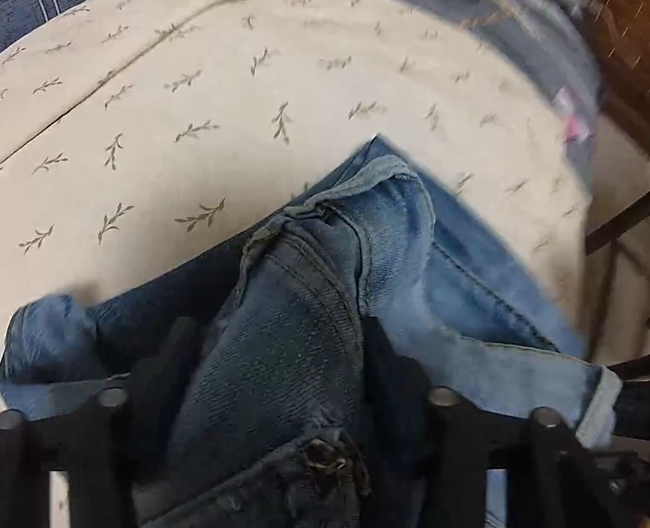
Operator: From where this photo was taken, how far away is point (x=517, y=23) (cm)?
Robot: Roughly 34.2 cm from the viewpoint.
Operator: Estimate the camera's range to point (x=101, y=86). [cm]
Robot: It's 21.9 cm away.
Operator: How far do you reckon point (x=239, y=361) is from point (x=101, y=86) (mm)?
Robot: Around 244 mm, point to point.
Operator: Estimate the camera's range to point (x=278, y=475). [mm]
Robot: Close to 88 mm.
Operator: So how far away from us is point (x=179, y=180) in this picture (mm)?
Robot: It's roughly 198 mm from the lens.
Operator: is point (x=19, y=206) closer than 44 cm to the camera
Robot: Yes.
